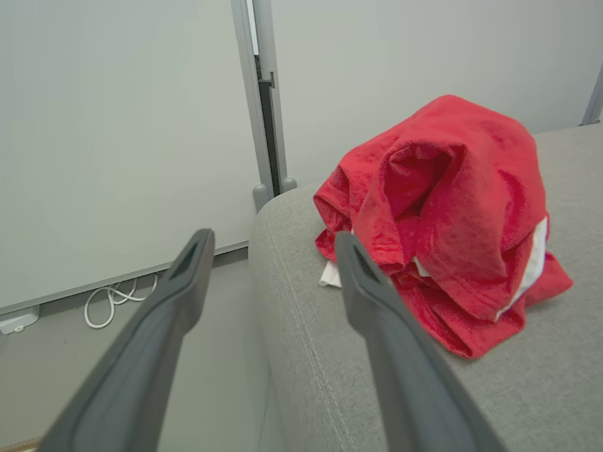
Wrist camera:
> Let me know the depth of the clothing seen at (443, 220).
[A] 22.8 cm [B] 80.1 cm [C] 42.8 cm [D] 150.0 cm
A
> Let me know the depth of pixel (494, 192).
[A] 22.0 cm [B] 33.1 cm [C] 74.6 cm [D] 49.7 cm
A
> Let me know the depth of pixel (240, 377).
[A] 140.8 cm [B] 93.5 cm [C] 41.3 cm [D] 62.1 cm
D
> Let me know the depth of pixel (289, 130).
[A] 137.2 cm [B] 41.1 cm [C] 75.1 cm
C
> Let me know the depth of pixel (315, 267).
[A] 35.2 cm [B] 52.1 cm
A
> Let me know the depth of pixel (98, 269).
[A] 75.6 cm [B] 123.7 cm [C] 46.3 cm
A
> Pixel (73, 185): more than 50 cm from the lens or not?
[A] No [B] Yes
B
